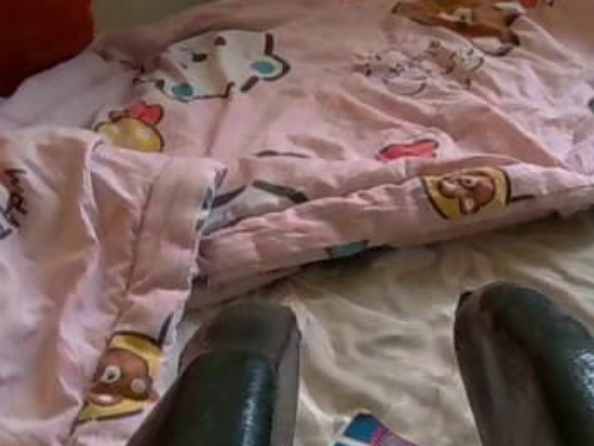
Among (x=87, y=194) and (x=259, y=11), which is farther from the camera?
(x=259, y=11)

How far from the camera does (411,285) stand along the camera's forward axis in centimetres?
51.8

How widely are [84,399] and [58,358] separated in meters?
0.03

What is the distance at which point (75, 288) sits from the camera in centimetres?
47.5

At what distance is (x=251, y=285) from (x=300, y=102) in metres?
0.28

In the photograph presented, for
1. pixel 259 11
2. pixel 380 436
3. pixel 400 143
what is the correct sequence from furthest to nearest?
pixel 259 11, pixel 400 143, pixel 380 436

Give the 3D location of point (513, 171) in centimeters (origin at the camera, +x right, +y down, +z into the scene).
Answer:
(17.3, -4.2, 53.5)

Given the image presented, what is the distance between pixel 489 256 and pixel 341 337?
0.15 metres

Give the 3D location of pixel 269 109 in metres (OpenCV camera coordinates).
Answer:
(-0.026, -0.116, 0.726)

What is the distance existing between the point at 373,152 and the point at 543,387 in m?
0.58

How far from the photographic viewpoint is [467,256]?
1.776 ft

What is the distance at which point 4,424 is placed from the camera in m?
0.41

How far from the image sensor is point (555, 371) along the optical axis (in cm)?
6.7

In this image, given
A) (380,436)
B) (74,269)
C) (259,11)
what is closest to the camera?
(380,436)

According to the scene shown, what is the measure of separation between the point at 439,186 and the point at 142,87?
0.39 m

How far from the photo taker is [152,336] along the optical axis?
0.46 meters

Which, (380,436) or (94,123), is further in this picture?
(94,123)

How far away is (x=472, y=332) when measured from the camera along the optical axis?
9.4cm

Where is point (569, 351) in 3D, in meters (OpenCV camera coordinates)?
(0.029, 0.014, 0.069)

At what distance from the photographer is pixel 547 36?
835 mm

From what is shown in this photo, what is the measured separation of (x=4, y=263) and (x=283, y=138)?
0.928 ft

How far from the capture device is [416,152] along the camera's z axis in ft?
2.08

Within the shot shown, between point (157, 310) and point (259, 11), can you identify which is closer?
point (157, 310)
